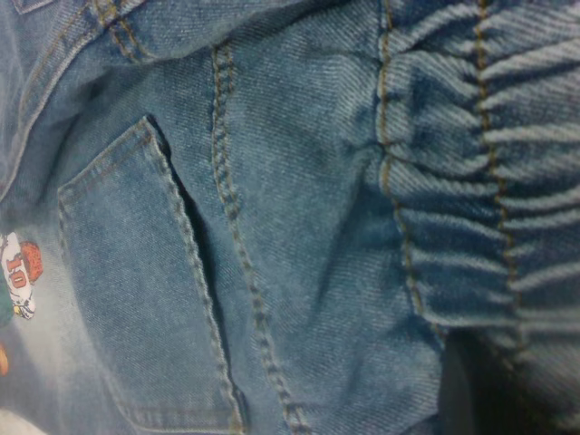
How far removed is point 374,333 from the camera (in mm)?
157

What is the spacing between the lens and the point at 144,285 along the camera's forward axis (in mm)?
251

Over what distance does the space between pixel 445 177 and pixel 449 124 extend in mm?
12

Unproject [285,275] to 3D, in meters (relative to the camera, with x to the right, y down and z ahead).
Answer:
(0.000, 0.017, 0.177)

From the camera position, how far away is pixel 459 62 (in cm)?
12.5

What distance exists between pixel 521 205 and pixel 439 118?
2.7 cm

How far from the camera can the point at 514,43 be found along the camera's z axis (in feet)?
0.383

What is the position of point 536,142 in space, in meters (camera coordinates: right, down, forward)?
(0.052, -0.017, 0.115)

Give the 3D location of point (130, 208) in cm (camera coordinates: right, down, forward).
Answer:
(-6.8, -0.6, 24.4)

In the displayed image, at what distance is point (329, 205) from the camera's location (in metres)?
0.159

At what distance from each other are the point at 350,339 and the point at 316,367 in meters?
0.018

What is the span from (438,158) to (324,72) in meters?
0.041

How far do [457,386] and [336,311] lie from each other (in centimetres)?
5.9

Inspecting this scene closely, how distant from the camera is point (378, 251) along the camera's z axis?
15.3cm

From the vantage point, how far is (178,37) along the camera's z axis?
0.174m

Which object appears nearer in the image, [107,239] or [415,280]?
[415,280]

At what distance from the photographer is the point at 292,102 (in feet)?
0.533

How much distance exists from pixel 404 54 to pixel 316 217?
0.053 metres

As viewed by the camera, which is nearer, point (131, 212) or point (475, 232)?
point (475, 232)

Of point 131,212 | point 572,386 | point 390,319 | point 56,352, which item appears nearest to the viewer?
point 572,386

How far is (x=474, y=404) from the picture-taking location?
0.093m

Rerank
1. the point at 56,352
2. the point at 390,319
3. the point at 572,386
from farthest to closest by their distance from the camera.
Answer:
the point at 56,352, the point at 390,319, the point at 572,386
